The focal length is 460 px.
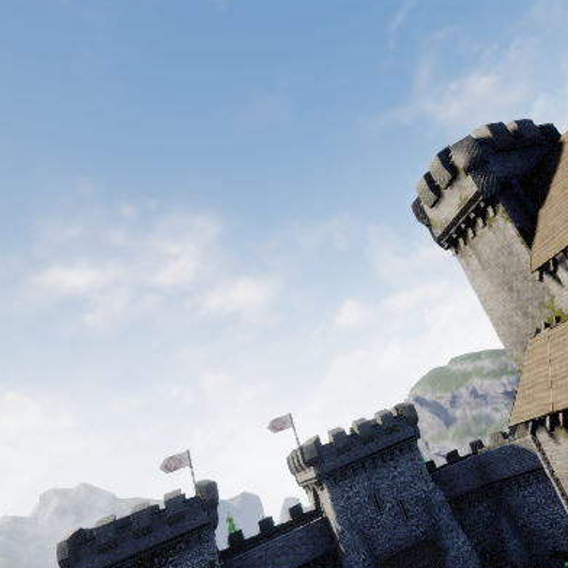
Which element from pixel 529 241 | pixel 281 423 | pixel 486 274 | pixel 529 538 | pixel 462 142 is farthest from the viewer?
pixel 281 423

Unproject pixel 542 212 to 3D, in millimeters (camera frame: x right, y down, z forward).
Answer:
(13552, -3757, 22458)

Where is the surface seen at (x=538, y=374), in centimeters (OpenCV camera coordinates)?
(1192, 411, 2116)

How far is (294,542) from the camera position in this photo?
149ft

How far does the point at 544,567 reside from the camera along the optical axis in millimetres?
43844

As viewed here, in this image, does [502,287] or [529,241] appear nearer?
[529,241]

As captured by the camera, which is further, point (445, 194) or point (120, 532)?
point (120, 532)

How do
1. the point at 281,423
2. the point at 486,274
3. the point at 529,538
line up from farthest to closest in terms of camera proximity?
1. the point at 281,423
2. the point at 529,538
3. the point at 486,274

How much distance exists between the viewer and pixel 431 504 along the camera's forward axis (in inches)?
1765

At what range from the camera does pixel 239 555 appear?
44.6m

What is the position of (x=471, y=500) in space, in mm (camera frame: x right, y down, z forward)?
(18729, 20763, 47214)

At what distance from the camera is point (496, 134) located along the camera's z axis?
24542mm

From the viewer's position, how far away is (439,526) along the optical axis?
44081mm

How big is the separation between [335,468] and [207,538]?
11.7 m

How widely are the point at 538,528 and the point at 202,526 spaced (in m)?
30.1

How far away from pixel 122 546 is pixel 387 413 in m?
24.3

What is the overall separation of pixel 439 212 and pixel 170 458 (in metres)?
38.8

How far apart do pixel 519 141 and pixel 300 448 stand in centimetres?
3464

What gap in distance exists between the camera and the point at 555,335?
804 inches

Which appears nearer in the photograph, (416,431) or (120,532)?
(120,532)

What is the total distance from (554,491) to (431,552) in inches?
490

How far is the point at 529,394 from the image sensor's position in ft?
70.8

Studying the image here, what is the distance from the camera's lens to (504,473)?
45.7m
